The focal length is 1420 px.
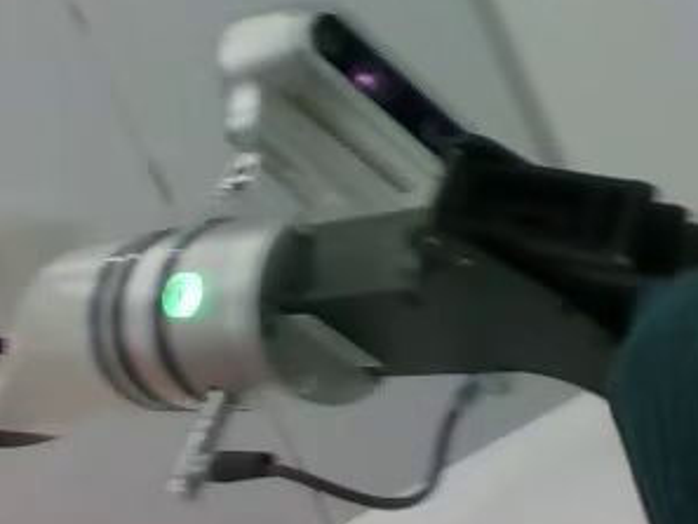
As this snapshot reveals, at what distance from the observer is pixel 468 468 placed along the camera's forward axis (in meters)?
0.77

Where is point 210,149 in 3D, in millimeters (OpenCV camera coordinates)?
(-135, -110, 1387)

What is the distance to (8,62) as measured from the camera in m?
1.38

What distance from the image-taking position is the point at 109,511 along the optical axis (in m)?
1.42

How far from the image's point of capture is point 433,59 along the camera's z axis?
54.05 inches

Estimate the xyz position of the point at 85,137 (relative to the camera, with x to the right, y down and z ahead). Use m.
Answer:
(-0.254, -0.121, 1.388)

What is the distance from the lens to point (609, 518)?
2.030 ft

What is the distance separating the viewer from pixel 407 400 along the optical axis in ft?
4.61

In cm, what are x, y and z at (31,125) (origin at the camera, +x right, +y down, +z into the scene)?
(-30.5, -13.2, 138.8)

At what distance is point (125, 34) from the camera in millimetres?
1379

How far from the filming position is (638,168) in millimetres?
1150

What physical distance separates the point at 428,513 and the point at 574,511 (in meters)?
0.10

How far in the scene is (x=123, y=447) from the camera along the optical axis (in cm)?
141.5
